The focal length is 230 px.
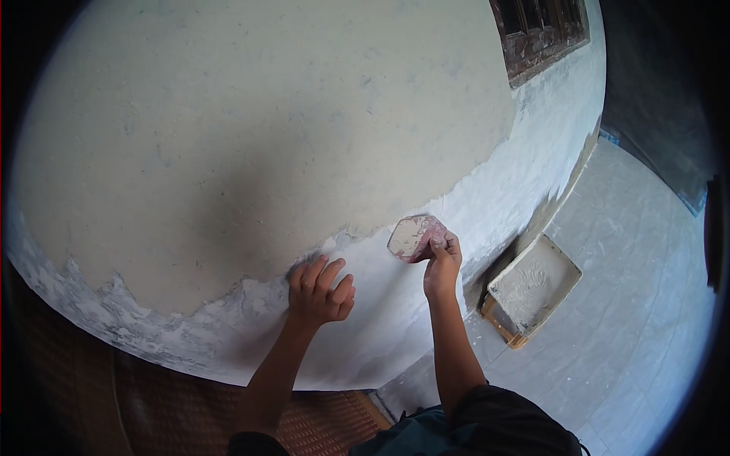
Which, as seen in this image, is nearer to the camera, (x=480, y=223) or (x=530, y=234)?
(x=480, y=223)

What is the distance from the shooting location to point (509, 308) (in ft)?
2.456

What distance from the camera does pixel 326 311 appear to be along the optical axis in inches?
13.36

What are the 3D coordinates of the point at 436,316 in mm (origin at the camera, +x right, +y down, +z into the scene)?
(126, 146, 381)

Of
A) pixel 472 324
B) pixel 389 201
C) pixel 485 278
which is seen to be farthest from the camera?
pixel 472 324

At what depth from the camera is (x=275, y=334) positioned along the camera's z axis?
0.397 metres

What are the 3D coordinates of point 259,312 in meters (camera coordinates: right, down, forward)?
(-0.177, 0.132, 0.348)

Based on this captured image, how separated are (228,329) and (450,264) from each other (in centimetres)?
40.2

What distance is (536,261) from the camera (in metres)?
0.781

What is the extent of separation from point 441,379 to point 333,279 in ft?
0.858

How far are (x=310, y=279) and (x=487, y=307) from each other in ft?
3.611

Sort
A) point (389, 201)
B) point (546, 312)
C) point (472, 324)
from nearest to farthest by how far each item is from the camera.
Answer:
point (389, 201) < point (546, 312) < point (472, 324)

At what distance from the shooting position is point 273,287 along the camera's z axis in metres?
0.333

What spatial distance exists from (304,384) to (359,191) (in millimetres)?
671

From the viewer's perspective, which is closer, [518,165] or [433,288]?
[433,288]

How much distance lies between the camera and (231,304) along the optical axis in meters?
0.307

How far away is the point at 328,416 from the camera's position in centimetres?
76.9

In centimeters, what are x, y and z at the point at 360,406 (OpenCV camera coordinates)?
(-2.3, 98.4, 106.4)

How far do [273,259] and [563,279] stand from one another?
1.014 m

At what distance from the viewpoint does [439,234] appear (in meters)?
0.425

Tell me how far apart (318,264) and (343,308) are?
0.086m

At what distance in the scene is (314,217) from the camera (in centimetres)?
30.1

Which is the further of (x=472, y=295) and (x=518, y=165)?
(x=472, y=295)
